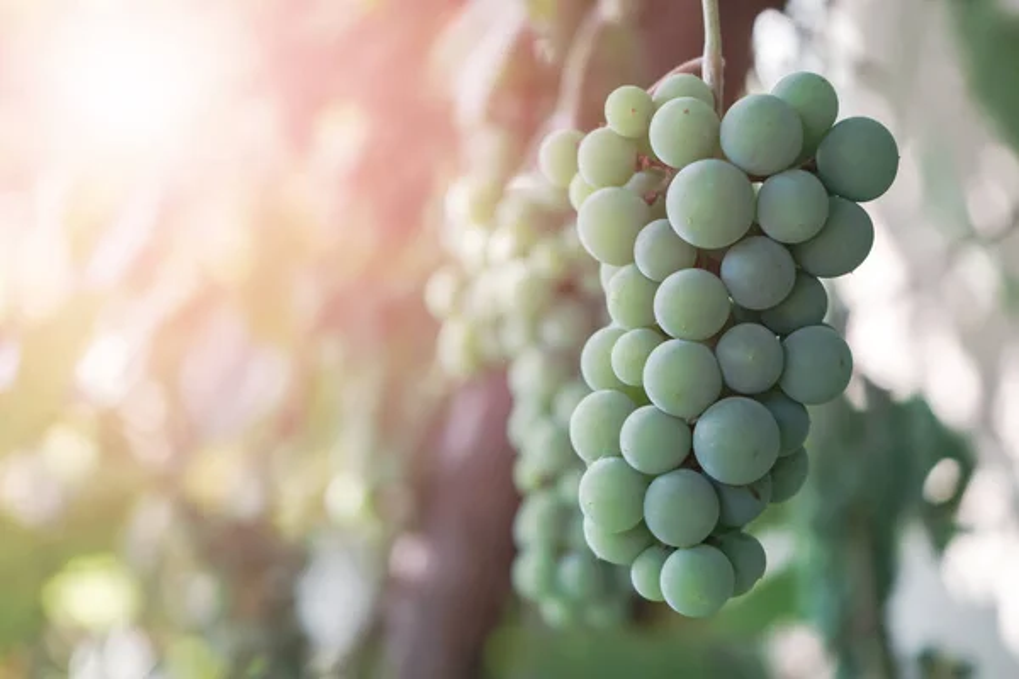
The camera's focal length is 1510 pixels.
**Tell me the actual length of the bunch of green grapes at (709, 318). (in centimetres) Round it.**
Roughly 11 centimetres.

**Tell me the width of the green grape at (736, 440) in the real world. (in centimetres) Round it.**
Roughly 2 centimetres.

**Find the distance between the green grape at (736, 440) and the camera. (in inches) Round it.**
Roughly 12 inches.

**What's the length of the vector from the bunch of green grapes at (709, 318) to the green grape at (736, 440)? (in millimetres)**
Roughly 26 millimetres.

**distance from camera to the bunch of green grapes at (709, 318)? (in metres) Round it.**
Roughly 0.31 metres.

